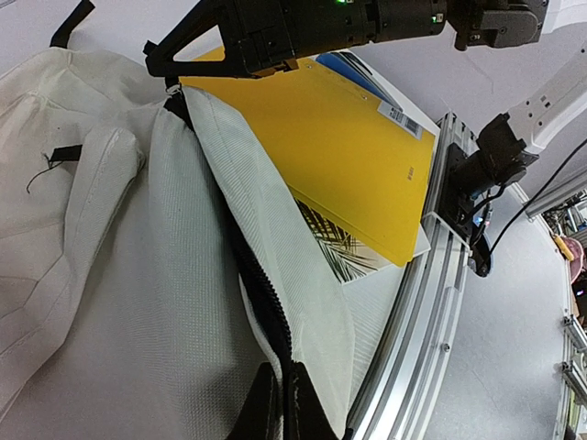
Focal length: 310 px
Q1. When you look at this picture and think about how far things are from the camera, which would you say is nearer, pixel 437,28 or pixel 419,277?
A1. pixel 437,28

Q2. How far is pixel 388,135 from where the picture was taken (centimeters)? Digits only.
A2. 35.4

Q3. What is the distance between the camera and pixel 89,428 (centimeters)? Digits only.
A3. 13.6

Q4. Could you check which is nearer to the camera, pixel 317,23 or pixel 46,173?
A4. pixel 317,23

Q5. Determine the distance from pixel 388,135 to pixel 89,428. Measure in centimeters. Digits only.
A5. 40.1

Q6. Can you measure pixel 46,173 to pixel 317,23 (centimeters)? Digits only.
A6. 23.0

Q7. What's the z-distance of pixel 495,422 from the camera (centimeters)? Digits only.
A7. 30.0

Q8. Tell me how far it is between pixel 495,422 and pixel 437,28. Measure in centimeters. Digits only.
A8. 47.5

